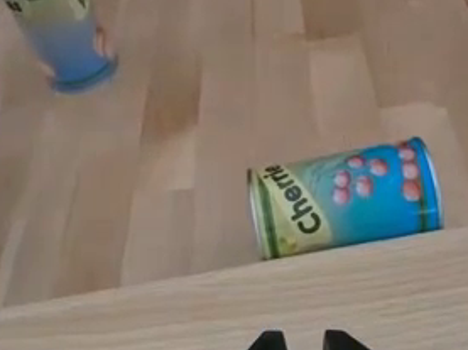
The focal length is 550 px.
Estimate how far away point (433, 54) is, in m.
0.440
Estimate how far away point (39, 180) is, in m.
0.430
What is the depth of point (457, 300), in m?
0.262
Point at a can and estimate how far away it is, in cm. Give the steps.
Pixel: (359, 196)
Opposite edges: (254, 217), (436, 181)
Size in the image = sqrt((436 - 254)^2 + (217 - 181)^2) = 186 px
Real size ≈ 9.7 cm
Depth = focal length * real size / size in the image = 550 * 9.7 / 186 = 28.7 cm
